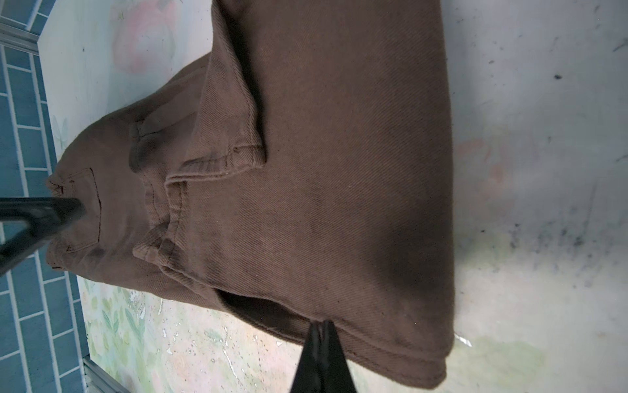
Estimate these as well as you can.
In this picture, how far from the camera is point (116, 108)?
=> about 32.8 cm
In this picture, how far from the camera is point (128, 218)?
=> about 29.2 cm
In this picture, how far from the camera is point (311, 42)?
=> about 12.5 cm
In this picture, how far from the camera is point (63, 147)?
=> about 48.1 cm
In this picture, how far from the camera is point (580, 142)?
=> about 9.9 cm
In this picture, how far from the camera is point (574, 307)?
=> about 10.5 cm
